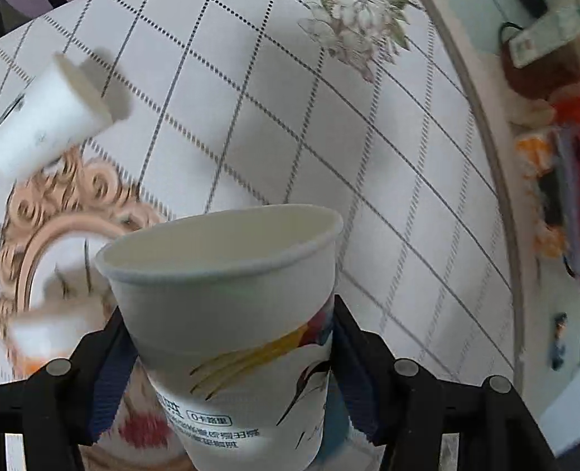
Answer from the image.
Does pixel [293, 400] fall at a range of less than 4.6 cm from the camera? no
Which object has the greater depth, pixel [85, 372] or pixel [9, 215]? pixel [9, 215]
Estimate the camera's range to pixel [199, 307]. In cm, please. 7 cm
